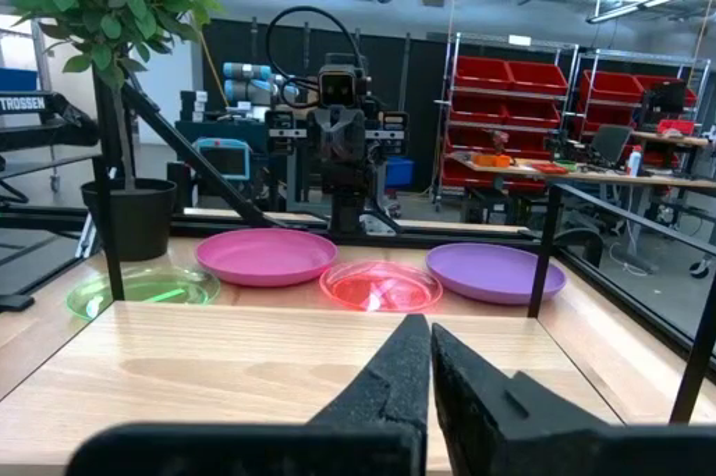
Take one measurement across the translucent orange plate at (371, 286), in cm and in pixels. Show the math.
Real size ≈ 15.2 cm
Opposite edges: (322, 286), (442, 286)
Size in the image = 442 − 322 = 120 px
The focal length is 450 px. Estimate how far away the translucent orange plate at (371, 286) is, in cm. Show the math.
Distance = focal length × real size / size in the image = 450 × 15.2 / 120 = 57.0 cm
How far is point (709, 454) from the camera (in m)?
0.035
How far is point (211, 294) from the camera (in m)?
0.520
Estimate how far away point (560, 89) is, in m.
3.665
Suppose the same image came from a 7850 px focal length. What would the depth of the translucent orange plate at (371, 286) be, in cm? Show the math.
Distance = focal length × real size / size in the image = 7850 × 15.2 / 120 = 994.3 cm
